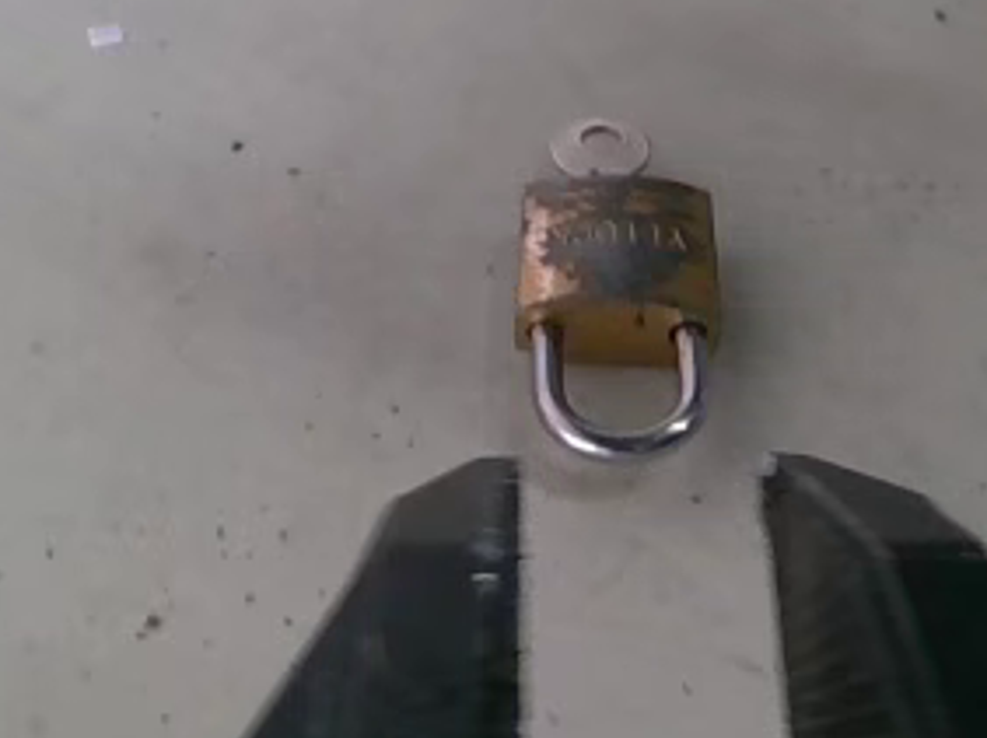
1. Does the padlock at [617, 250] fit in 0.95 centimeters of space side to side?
nope
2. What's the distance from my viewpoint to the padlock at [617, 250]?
162 millimeters
